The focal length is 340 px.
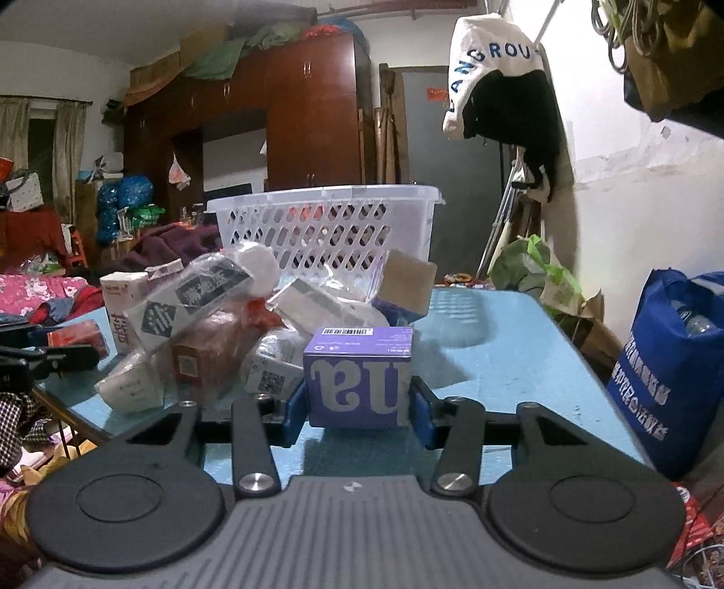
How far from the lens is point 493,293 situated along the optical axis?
16.52 inches

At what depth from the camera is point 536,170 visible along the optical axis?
1.14 meters

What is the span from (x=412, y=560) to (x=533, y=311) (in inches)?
14.35

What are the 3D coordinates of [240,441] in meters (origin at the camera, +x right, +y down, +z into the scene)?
(-0.028, 0.033, 0.072)

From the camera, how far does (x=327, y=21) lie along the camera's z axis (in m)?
2.25

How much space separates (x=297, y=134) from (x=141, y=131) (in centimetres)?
196.1

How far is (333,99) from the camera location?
7.425 feet

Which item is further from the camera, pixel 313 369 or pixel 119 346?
pixel 119 346

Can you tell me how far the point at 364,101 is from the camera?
2.38m

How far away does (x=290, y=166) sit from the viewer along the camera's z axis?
2496mm

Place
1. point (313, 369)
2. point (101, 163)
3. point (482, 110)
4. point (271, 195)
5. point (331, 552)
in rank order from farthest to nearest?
1. point (101, 163)
2. point (482, 110)
3. point (271, 195)
4. point (313, 369)
5. point (331, 552)

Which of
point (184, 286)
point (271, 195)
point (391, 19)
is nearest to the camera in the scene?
point (184, 286)

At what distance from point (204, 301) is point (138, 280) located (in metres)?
0.10

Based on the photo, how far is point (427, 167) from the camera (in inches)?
100.84

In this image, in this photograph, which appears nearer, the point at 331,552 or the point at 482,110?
the point at 331,552

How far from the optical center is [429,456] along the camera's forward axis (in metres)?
0.14

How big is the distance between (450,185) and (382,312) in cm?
262.9

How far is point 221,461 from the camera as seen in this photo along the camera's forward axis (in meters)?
0.14

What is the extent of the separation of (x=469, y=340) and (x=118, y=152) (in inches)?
166.46

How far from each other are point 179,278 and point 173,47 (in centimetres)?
422.8

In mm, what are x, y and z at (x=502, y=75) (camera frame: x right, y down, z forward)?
(570, -894, 1021)

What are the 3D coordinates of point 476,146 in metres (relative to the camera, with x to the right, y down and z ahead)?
(0.962, -1.270, 2.423)

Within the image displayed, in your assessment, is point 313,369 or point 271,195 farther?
point 271,195
